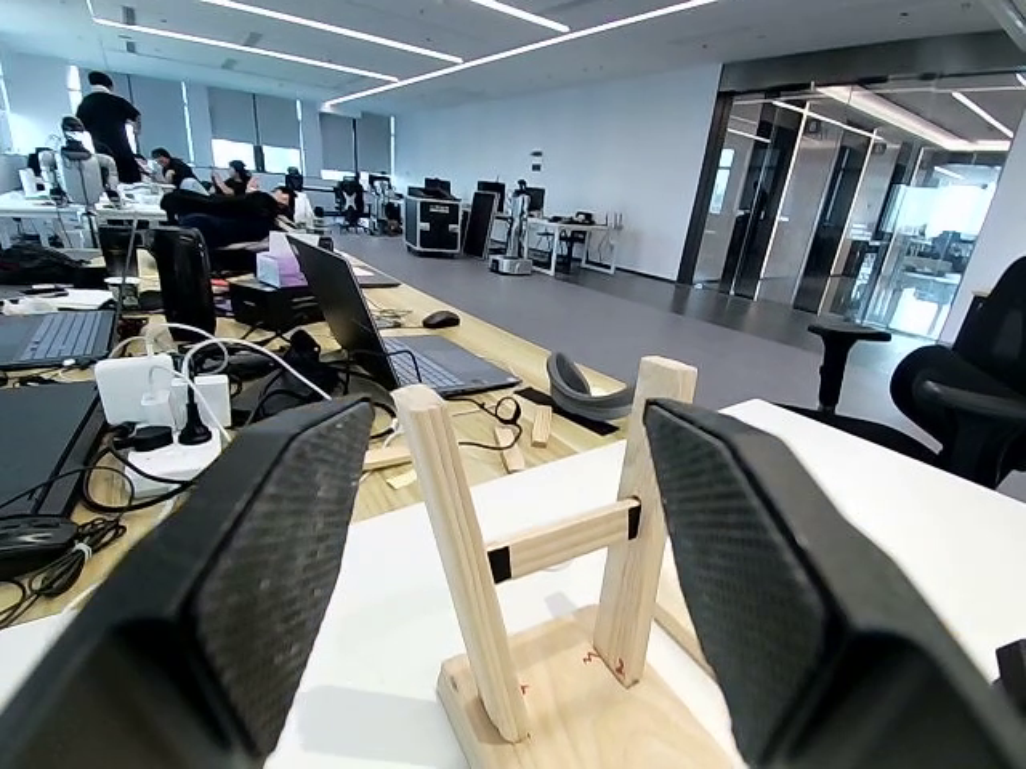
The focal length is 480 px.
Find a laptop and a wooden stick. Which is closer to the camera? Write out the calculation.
Laptop: pixel (411, 364), depth ≈ 91.9 cm
Wooden stick: pixel (425, 420), depth ≈ 20.6 cm
Compare the depths: 20.6 < 91.9
Closer: wooden stick
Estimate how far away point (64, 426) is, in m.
0.594
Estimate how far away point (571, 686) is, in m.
0.320
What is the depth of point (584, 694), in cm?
31.6
